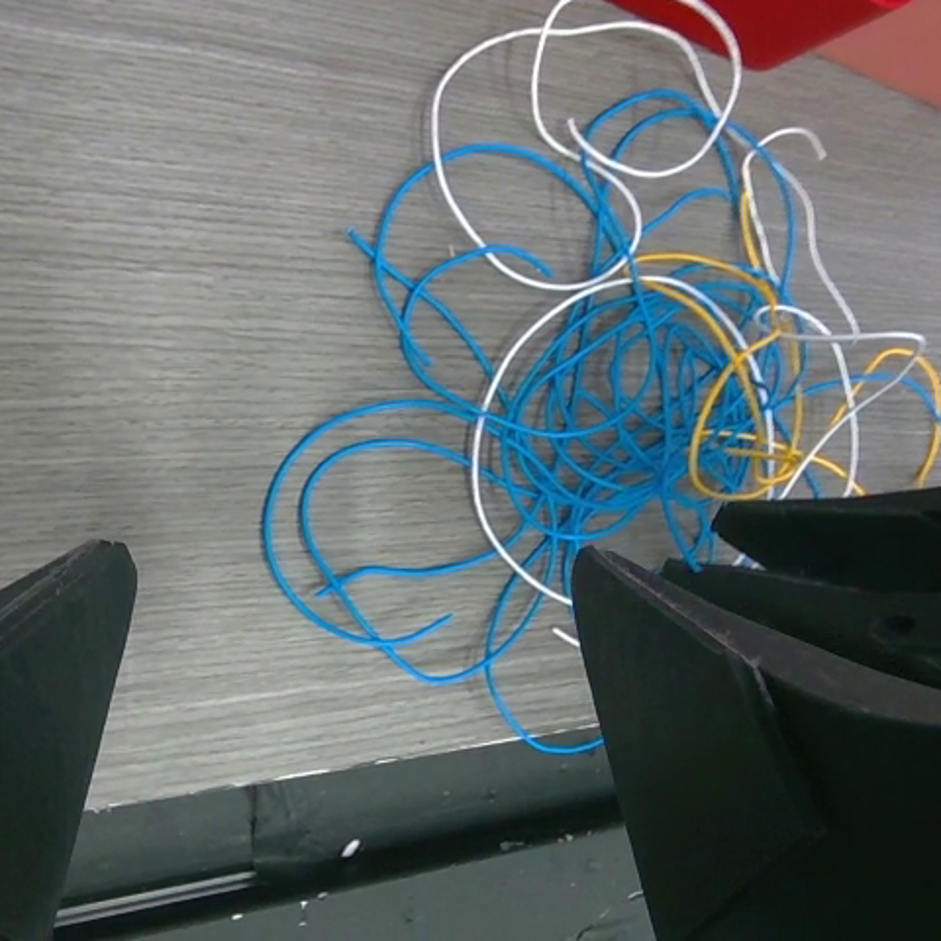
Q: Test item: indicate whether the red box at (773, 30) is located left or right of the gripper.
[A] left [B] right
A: B
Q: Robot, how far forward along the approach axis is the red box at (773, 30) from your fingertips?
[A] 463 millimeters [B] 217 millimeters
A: B
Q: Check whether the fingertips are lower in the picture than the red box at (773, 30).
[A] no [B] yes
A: B
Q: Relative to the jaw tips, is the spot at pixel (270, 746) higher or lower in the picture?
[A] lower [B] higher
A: A
